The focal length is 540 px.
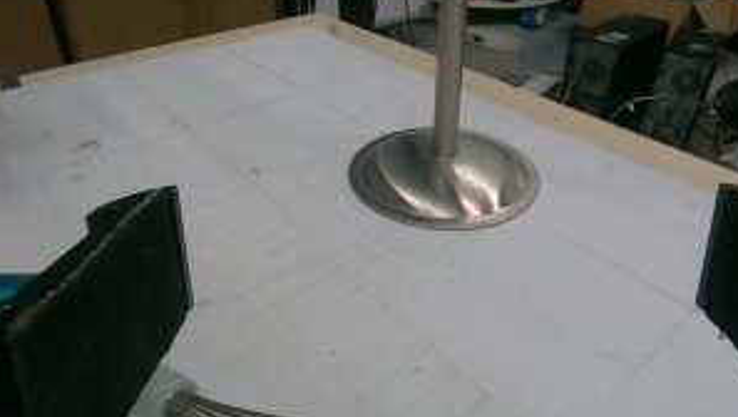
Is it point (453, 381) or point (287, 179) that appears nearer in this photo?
point (453, 381)

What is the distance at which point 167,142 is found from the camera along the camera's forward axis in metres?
0.467

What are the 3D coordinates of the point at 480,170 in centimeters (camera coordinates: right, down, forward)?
(8.4, -2.9, 40.5)

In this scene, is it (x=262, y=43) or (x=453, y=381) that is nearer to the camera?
(x=453, y=381)

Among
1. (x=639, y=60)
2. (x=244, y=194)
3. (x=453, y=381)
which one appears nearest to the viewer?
(x=453, y=381)

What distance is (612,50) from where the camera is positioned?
154.7 centimetres

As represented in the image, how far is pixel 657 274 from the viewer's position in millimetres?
325

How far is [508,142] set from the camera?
0.461m

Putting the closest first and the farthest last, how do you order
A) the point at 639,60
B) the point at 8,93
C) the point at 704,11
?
the point at 8,93 → the point at 639,60 → the point at 704,11

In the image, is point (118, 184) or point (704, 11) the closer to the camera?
point (118, 184)

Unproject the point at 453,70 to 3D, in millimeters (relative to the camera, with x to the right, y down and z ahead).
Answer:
(59, -96, 371)

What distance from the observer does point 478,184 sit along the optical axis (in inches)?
15.34

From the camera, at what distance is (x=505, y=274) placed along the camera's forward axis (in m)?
0.326

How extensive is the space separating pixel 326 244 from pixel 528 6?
283.1cm

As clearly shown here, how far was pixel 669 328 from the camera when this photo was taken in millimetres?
290

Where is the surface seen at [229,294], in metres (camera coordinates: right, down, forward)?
(-0.080, 0.049, 0.316)

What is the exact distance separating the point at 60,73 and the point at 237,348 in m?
0.521

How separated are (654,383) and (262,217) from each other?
254 mm

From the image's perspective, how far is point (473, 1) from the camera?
2.810m

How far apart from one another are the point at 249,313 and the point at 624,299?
0.699 ft

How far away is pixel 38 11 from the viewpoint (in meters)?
1.731

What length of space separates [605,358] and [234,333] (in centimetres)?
19.2

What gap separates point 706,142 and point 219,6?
1.800 metres
